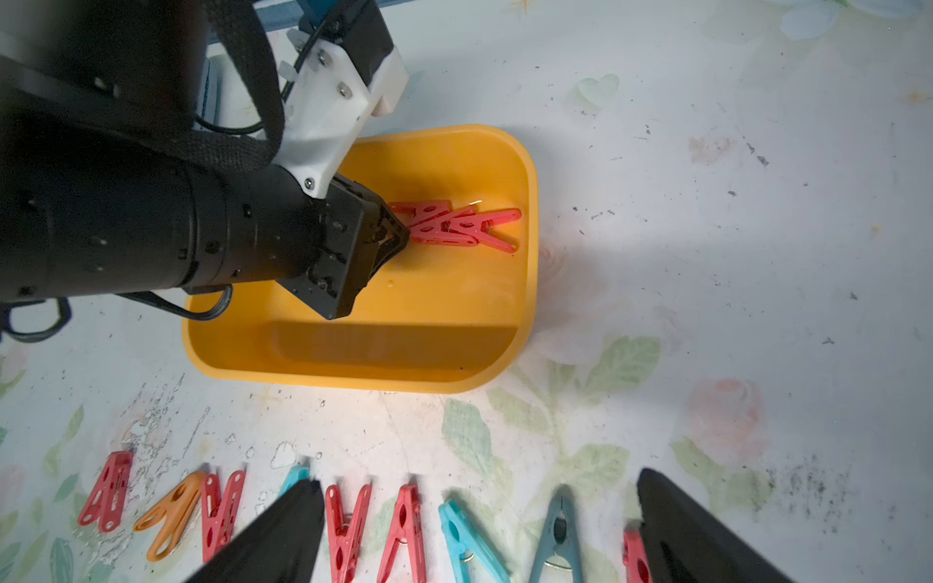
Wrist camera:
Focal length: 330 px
If this photo were rotated 180 degrees, which side of the red peg @ column 218, row 511 would the red clothespin @ column 406, row 519 be on: left or right? Left
If a robot mixed up left and right and fetched what it thought was the right one of the red peg @ column 218, row 511 and the red clothespin @ column 406, row 519 in this image, which would it bring, the red peg @ column 218, row 511 or the red clothespin @ column 406, row 519? The red peg
